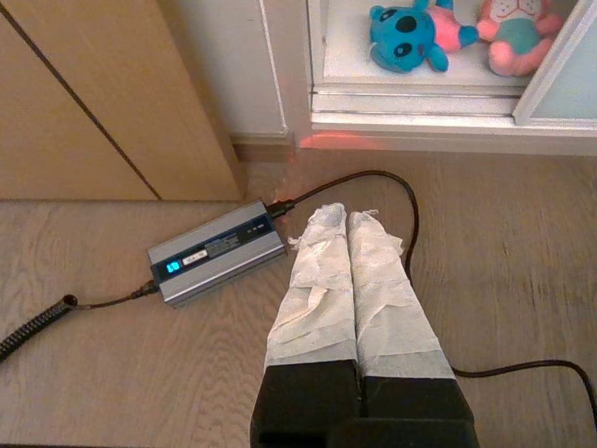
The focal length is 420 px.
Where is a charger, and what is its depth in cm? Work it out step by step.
Pixel: (217, 249)
Edges: (153, 281), (273, 225)
Span in the image = √((273 - 153)² + (281 - 225)²) = 132 px
Actual span ≈ 23.0 cm
Depth = focal length × actual span / span in the image = 420 × 23.0 / 132 = 73.2 cm
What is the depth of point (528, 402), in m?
0.671
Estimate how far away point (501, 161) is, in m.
0.837
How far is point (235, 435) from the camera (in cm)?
68.7
